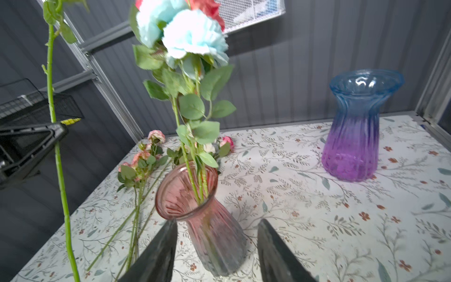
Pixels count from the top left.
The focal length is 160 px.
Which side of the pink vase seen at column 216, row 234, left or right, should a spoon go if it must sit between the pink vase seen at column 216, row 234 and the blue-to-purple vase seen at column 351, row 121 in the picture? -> right
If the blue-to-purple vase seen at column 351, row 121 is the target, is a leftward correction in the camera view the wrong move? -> yes
